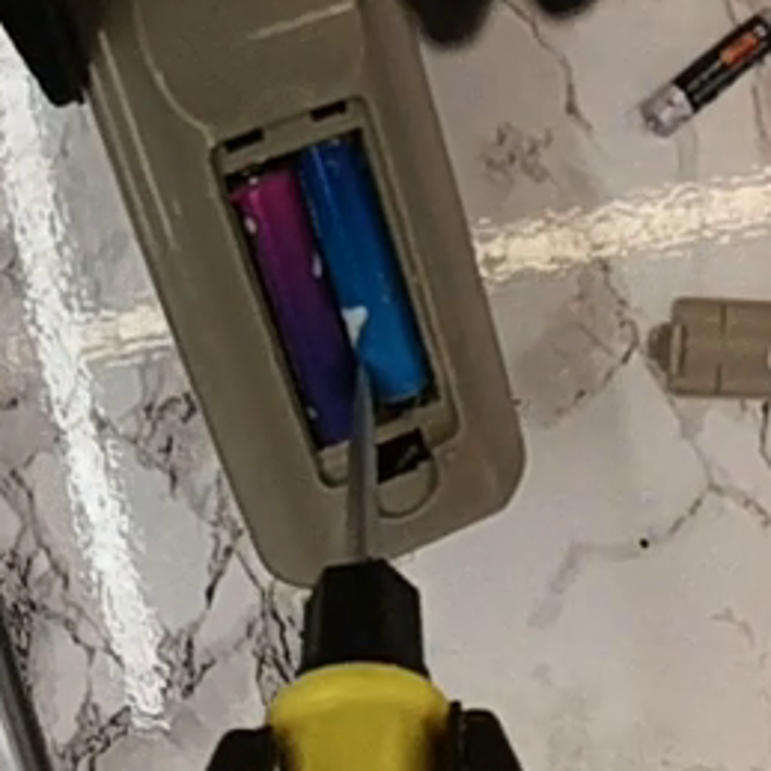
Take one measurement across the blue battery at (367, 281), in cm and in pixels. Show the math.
True size ≈ 4.1 cm
Endpoints: (323, 142), (405, 401)
Apparent size = sqrt((405 - 323)^2 + (401 - 142)^2) = 272 px
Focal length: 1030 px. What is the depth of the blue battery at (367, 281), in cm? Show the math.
Distance = focal length * true size / apparent size = 1030 * 4.1 / 272 = 15.5 cm
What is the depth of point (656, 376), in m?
0.23
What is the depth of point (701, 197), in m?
0.23
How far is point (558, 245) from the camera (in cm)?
23.6
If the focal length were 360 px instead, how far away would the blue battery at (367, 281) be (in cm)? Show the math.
Distance = focal length * true size / apparent size = 360 * 4.1 / 272 = 5.4 cm
